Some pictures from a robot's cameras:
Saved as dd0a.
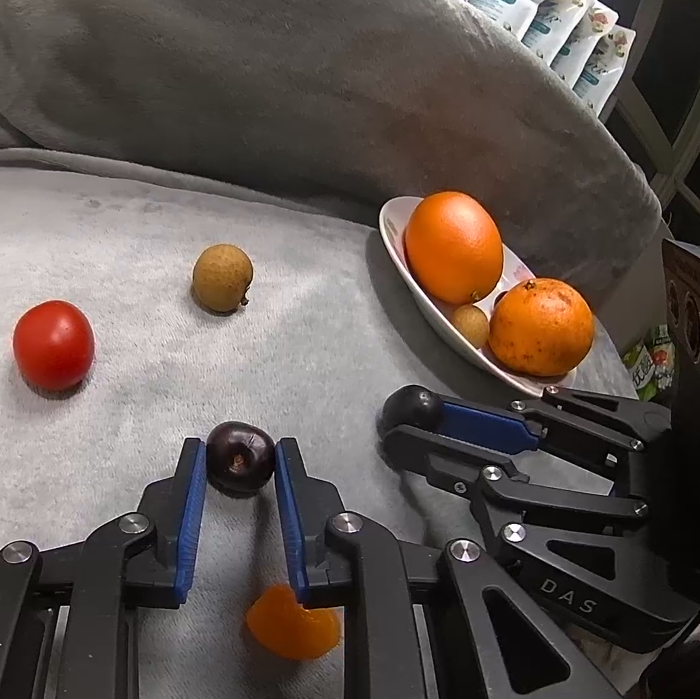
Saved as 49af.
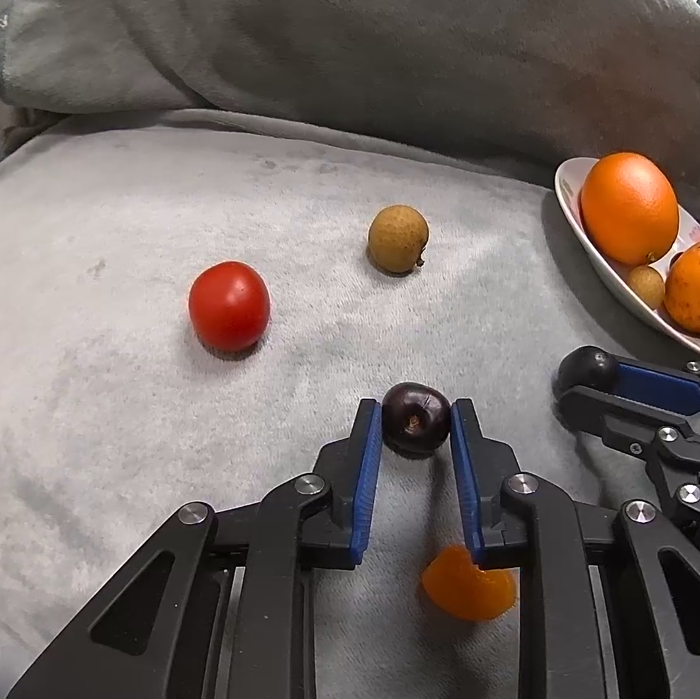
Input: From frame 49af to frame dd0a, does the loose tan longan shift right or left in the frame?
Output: left
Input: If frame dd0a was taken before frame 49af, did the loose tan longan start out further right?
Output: no
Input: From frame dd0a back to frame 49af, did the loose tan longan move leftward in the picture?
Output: no
